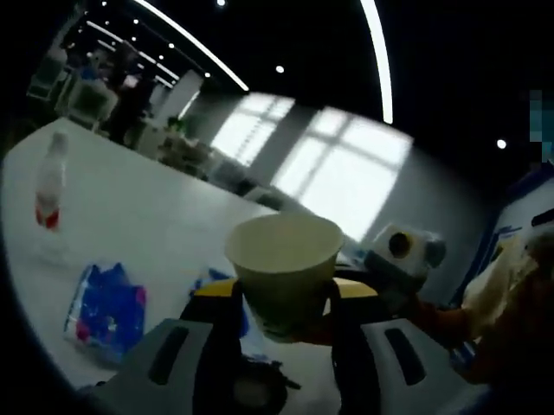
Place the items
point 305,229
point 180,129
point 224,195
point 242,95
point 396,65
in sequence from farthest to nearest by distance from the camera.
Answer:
1. point 242,95
2. point 180,129
3. point 396,65
4. point 224,195
5. point 305,229

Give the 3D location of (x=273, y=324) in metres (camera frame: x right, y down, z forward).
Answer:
(-0.006, 0.076, 0.096)

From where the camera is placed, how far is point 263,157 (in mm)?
3291

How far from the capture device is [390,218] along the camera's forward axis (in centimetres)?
207.5

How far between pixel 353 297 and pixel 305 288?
0.084ft

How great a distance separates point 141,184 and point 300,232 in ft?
2.049

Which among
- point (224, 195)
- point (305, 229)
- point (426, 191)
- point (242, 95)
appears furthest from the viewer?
point (242, 95)

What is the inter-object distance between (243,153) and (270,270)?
146.93 inches

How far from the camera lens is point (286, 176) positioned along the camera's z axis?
2962 mm

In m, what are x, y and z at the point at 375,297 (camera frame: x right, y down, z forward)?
(0.046, 0.048, 0.076)

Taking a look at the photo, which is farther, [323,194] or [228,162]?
[323,194]

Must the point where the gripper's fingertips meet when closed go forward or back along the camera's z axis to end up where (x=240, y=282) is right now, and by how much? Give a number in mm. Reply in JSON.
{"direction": "back", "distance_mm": 25}

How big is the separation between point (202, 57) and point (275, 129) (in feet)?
10.123

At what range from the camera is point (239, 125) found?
3.891m

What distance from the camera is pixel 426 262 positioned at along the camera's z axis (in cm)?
14.3

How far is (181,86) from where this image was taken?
3.871 metres

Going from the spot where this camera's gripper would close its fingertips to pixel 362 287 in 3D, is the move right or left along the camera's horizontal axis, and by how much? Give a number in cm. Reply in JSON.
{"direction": "right", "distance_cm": 4.5}

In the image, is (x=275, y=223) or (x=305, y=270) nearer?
(x=305, y=270)

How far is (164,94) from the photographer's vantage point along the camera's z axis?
148.38 inches

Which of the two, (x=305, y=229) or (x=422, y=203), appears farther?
(x=422, y=203)

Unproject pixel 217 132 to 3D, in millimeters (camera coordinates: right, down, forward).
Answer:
(-1684, -1781, 4200)

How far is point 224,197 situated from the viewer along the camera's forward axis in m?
1.082

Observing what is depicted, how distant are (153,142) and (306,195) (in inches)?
100.64

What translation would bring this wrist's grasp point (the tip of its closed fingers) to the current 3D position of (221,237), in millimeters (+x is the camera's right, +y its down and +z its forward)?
(-201, 60, 437)

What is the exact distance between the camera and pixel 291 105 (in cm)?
332.9

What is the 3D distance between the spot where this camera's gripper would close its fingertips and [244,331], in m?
0.200

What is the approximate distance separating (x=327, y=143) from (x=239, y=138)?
78.67 inches
